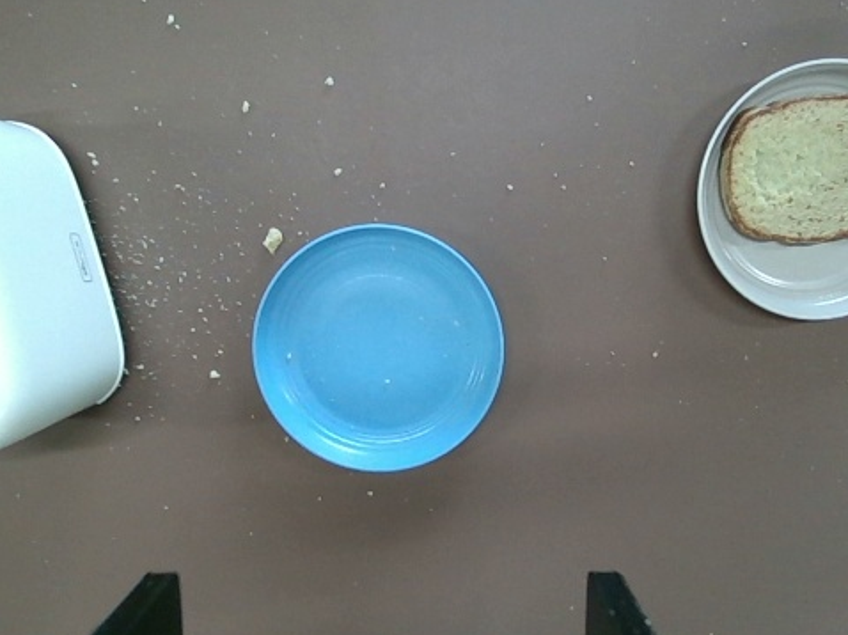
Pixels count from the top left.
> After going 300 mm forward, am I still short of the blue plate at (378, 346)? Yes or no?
Yes
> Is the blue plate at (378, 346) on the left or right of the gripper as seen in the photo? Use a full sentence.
Aligning the TCP with the blue plate at (378, 346) requires a shift to the left.
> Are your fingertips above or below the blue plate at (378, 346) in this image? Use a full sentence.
The fingertips appear below the blue plate at (378, 346) in the image.
